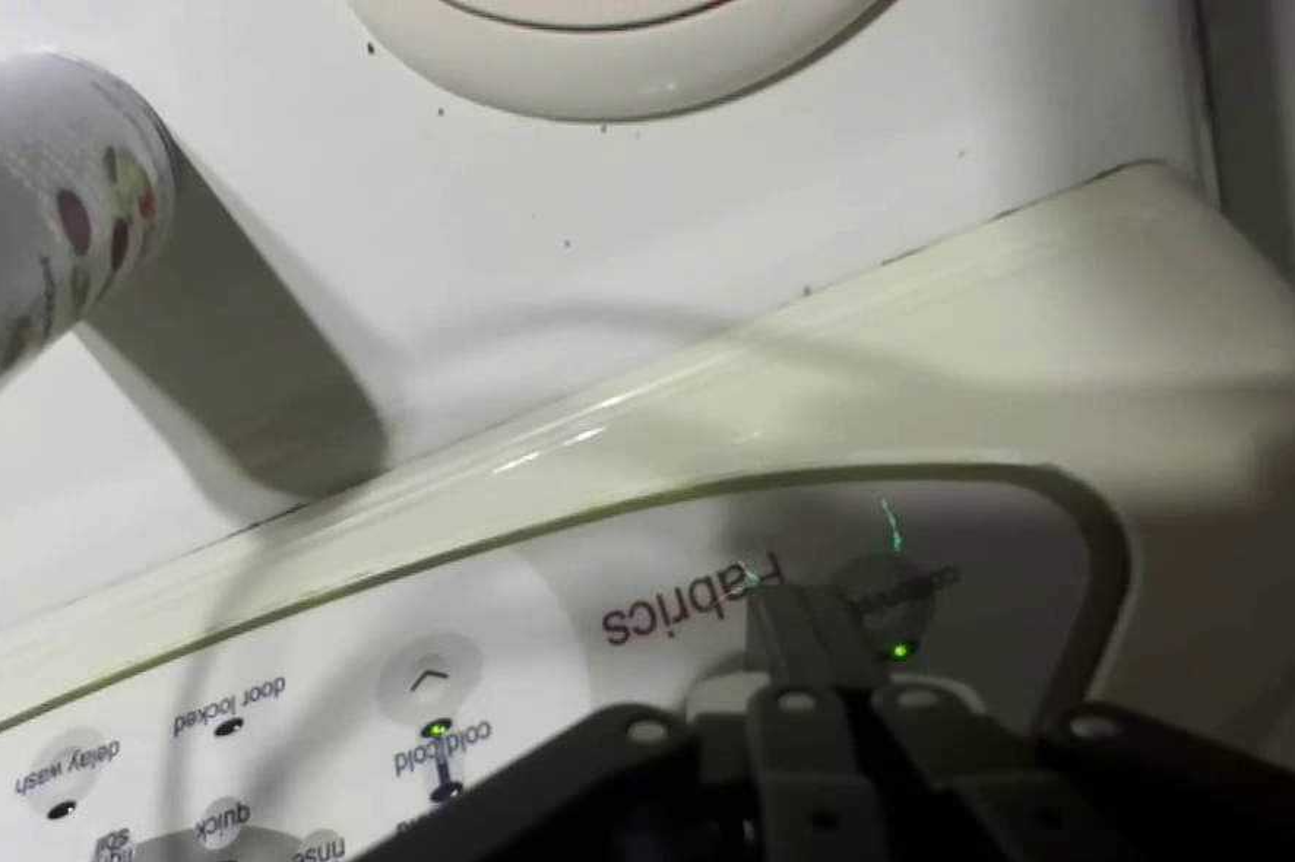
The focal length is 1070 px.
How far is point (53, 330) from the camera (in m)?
0.15
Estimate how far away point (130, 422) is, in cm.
22.1
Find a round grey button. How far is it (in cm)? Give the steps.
Pixel: (430, 674)
Endpoints: (378, 698), (481, 660)
Size in pixels = sqrt((481 - 378)^2 + (698 - 660)^2) = 110 px
Real size: about 2.0 cm
Distance = focal length * real size / size in pixels = 1070 * 2.0 / 110 = 19.5 cm
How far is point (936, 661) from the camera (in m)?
0.17
